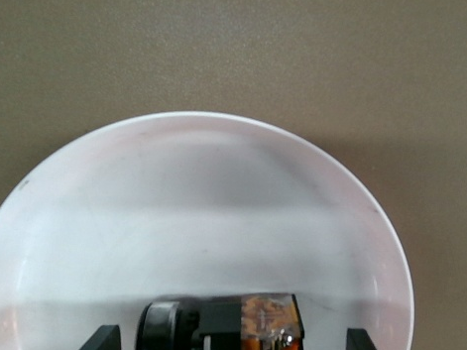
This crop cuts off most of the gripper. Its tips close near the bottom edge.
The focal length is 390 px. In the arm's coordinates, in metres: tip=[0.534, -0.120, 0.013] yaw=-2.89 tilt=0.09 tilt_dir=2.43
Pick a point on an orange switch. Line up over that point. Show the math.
Orange switch: at (225, 347)
Where the gripper would land: (236, 337)
Gap right in the image ≈ -0.005 m
Gap up in the image ≈ 0.006 m, ignoring height (the point only appears below the landing spot because of the viewpoint)
Image right, in the arm's axes = (cos(yaw), sin(yaw)) = (cos(-2.89), sin(-2.89)) = (-0.969, -0.249)
Image up, in the arm's axes = (-sin(yaw), cos(yaw)) = (0.249, -0.969)
Move = gap right × image right + gap up × image up = -0.005 × (-0.969, -0.249) + 0.006 × (0.249, -0.969) = (0.006, -0.005) m
Goal = tip + move = (0.534, -0.120) + (0.006, -0.005) = (0.540, -0.125) m
Distance to move = √(0.006² + (-0.005)²) = 0.008 m
Lined up already (within 0.02 m)? 0.008 < 0.02, so yes
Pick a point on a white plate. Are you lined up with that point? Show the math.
White plate: at (191, 122)
Where the gripper would land: (236, 337)
Gap right in the image ≈ -0.015 m
Gap up in the image ≈ 0.090 m
Image right, in the arm's axes = (cos(yaw), sin(yaw)) = (cos(-2.89), sin(-2.89)) = (-0.969, -0.249)
Image up, in the arm's axes = (-sin(yaw), cos(yaw)) = (0.249, -0.969)
Move = gap right × image right + gap up × image up = -0.015 × (-0.969, -0.249) + 0.090 × (0.249, -0.969) = (0.037, -0.083) m
Goal = tip + move = (0.534, -0.120) + (0.037, -0.083) = (0.571, -0.203) m
Distance to move = √(0.037² + (-0.083)²) = 0.091 m
Lined up (within 0.02 m)? 0.091 ≥ 0.02, so no
